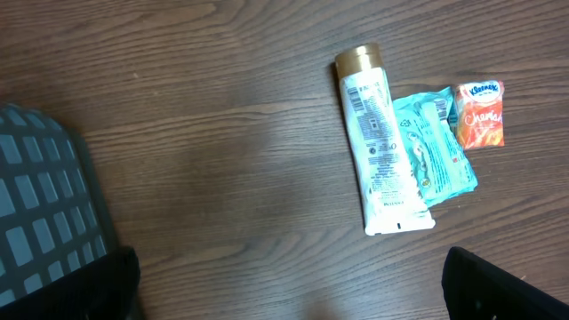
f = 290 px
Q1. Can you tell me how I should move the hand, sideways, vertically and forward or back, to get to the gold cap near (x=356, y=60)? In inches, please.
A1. right 2.9 inches; up 1.3 inches; forward 9.5 inches

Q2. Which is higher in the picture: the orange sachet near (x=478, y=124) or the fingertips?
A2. the orange sachet near (x=478, y=124)

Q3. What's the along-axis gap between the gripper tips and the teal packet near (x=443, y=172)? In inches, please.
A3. 8.3 inches

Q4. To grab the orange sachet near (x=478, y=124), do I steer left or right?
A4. right

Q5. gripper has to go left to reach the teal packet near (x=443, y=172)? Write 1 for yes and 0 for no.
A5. 0

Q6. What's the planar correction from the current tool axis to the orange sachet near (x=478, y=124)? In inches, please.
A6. right 8.3 inches; down 1.2 inches

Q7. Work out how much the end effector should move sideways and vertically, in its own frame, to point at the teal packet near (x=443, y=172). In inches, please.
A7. right 6.9 inches; down 3.1 inches

